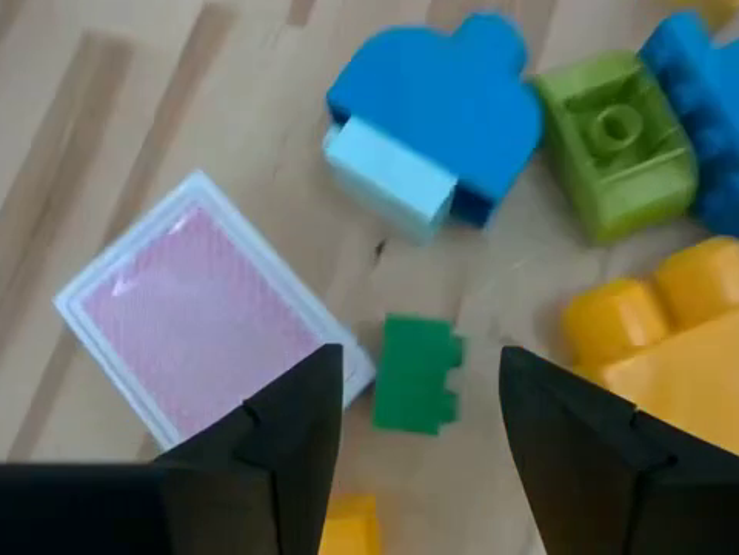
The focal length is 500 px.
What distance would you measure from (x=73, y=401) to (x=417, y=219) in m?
0.14

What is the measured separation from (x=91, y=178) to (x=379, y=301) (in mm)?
120

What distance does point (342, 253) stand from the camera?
0.18 m

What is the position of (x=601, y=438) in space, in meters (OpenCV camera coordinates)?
(0.031, 0.021, 0.066)

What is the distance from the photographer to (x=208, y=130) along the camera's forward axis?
0.627ft

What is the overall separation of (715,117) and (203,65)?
0.587 feet

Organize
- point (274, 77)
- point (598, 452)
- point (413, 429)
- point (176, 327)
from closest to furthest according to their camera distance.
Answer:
point (598, 452) → point (413, 429) → point (176, 327) → point (274, 77)

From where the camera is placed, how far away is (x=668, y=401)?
0.13 metres

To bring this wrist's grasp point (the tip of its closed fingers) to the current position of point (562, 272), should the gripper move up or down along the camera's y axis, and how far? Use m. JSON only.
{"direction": "up", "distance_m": 0.021}

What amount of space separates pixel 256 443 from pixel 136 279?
11.8 cm

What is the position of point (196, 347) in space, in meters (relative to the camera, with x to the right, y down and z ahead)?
(-0.054, 0.022, 0.157)

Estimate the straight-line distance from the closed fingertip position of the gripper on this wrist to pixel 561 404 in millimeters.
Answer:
37

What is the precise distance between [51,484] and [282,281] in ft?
0.41

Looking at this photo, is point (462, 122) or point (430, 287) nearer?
point (462, 122)

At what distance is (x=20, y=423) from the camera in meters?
0.18

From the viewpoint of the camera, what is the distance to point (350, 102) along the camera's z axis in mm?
154

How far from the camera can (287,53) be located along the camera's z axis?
0.20 m

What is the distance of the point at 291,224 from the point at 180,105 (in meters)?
0.07

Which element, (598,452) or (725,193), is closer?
(598,452)

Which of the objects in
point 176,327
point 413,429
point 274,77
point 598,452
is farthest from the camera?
point 274,77

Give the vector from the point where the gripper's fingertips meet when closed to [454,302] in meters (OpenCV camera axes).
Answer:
(0.017, -0.010, 0.063)

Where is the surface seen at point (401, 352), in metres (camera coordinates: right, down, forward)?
(0.009, 0.021, 0.141)

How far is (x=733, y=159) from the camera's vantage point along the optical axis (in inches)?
5.77

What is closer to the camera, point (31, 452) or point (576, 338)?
point (576, 338)

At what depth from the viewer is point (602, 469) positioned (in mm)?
66

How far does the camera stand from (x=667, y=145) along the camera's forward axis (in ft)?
0.51

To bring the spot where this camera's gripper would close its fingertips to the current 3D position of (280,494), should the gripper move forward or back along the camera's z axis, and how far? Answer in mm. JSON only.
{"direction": "back", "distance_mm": 46}
